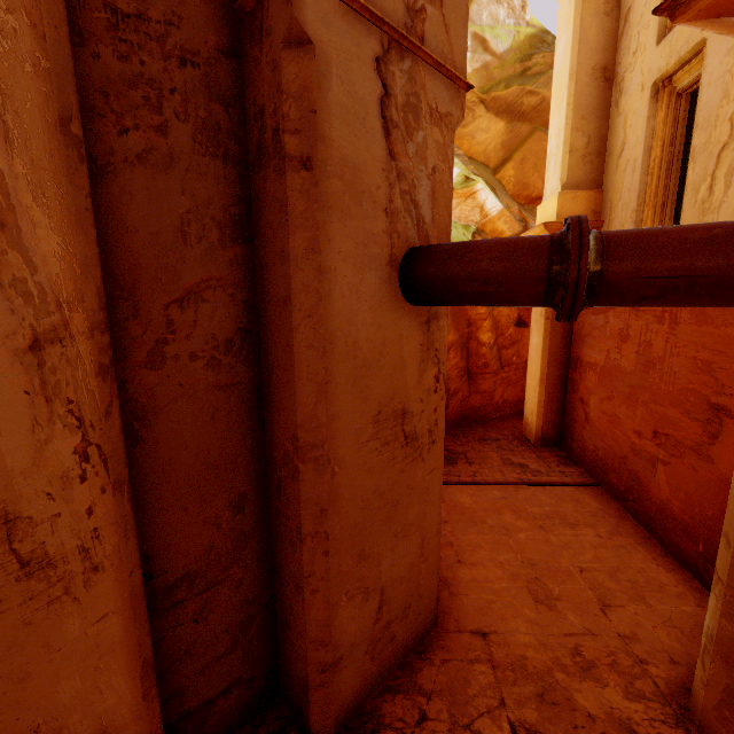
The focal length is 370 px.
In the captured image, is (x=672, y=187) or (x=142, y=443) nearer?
(x=142, y=443)

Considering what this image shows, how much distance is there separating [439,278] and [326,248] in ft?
2.97

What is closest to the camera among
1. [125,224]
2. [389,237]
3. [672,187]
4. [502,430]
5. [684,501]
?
[125,224]

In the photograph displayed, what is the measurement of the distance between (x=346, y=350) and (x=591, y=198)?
8399 millimetres

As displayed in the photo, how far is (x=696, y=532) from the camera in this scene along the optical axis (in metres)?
5.05

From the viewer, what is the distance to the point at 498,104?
50.7ft

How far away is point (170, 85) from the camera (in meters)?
2.32

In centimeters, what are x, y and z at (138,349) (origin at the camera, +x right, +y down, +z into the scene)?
(-149, -12, 239)

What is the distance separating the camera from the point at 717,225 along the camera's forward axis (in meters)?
2.15

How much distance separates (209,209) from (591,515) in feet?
24.6

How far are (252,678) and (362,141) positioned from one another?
4.65 m

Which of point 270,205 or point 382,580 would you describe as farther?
point 382,580

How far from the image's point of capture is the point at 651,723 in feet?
11.0

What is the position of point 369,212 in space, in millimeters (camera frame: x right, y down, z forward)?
(22, -1175, 2795)

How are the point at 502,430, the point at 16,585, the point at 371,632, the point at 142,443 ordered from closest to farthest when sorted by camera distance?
the point at 16,585 < the point at 142,443 < the point at 371,632 < the point at 502,430

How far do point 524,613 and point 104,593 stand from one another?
458 centimetres

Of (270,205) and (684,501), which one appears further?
(684,501)

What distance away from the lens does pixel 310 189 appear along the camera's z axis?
8.03 ft

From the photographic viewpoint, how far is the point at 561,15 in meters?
8.51

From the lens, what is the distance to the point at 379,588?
348cm

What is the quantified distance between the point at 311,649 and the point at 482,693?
1883 mm

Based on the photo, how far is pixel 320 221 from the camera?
2.49 metres

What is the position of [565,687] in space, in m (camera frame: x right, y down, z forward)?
(1.99, 3.21, 3.67)
